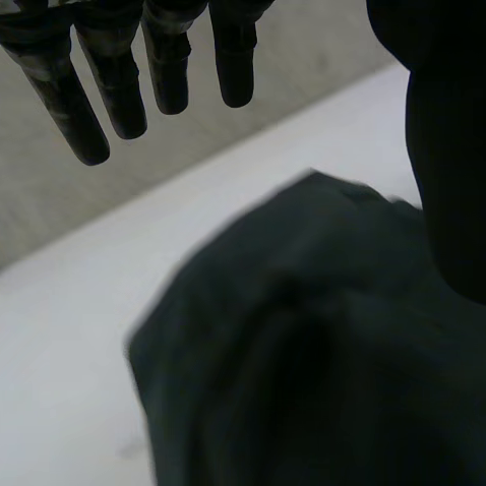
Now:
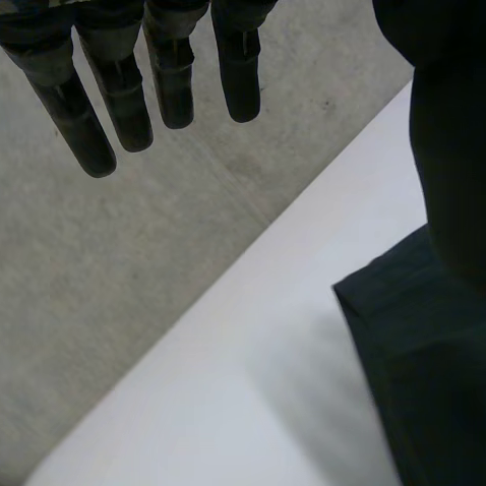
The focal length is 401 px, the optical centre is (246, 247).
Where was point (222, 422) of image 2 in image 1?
[165, 254]
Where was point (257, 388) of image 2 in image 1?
[197, 239]
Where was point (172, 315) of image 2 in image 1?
[146, 185]
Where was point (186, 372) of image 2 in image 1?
[147, 223]
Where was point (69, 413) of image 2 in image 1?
[45, 233]
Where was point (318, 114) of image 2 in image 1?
[311, 64]
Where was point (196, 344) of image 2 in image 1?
[160, 207]
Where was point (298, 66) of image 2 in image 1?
[308, 18]
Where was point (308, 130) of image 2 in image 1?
[299, 75]
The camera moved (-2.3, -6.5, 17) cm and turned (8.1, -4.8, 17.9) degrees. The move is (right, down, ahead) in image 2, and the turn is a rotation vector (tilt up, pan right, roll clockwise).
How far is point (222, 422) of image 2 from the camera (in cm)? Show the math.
Match in image 1: (165, 254)
Lens distortion: small
Without the rotation = (165, 254) rotated by (-8.1, 4.8, -17.9) degrees = (213, 329)
Shift in y = 329 − 422 = -93 px
Pixels from centre = 329 − 247 = 82 px
Depth = (focal length × move down − pixels from centre × move ahead) ÷ shift = (401 × (-6.5) − 82 × 17) ÷ (-93) = (-2606.5 − 1394) ÷ (-93) = -4000.5 ÷ (-93) = 43.0 cm
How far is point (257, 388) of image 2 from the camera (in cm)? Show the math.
Match in image 1: (197, 239)
Lens distortion: small
Without the rotation = (197, 239) rotated by (-8.1, 4.8, -17.9) degrees = (239, 305)
Shift in y = 305 − 388 = -83 px
Pixels from centre = 305 − 247 = 58 px
Depth = (focal length × move down − pixels from centre × move ahead) ÷ shift = (401 × (-6.5) − 58 × 17) ÷ (-83) = (-2606.5 − 986) ÷ (-83) = -3592.5 ÷ (-83) = 43.3 cm
